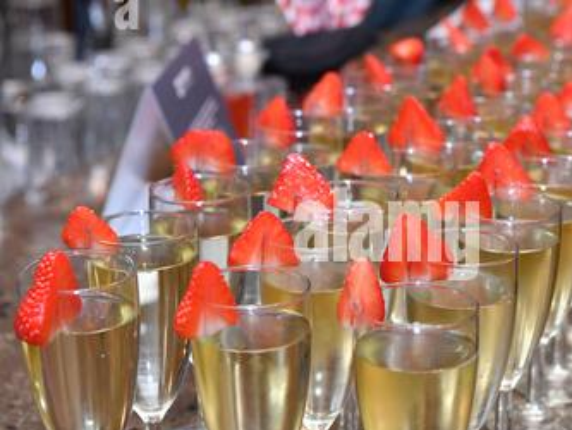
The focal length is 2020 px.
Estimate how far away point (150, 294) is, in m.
0.93
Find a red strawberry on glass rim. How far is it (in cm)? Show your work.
Position in the image: (47, 300)
Edge pixels: (31, 343), (66, 255)
Size in pixels = √((66 - 31)² + (343 - 255)²) = 95 px
True size ≈ 4.1 cm
Distance from the camera = focal length · true size / size in pixels = 2020 · 4.1 / 95 = 87.2 cm
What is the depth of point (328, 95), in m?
1.22
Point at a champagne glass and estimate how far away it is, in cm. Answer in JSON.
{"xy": [212, 248], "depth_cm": 100.6}
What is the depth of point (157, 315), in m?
0.92
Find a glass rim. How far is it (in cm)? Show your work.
Position in the image: (85, 255)
Edge pixels: (18, 276), (136, 267)
Size in pixels = √((136 - 18)² + (276 - 267)²) = 118 px
True size ≈ 5.4 cm
Distance from the camera = focal length · true size / size in pixels = 2020 · 5.4 / 118 = 92.4 cm
